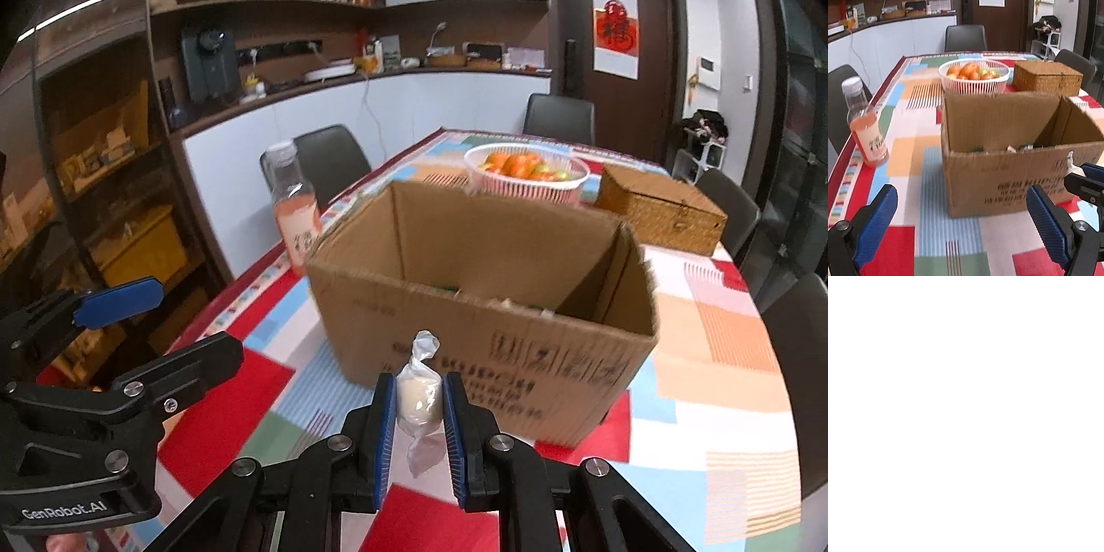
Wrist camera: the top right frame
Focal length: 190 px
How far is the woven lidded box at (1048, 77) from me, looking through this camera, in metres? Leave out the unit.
0.58
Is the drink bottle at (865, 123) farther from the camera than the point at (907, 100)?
No.
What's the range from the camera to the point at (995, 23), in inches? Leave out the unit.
84
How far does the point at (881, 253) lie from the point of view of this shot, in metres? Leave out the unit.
0.24
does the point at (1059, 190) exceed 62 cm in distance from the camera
No.
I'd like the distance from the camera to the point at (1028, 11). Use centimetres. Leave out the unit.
192
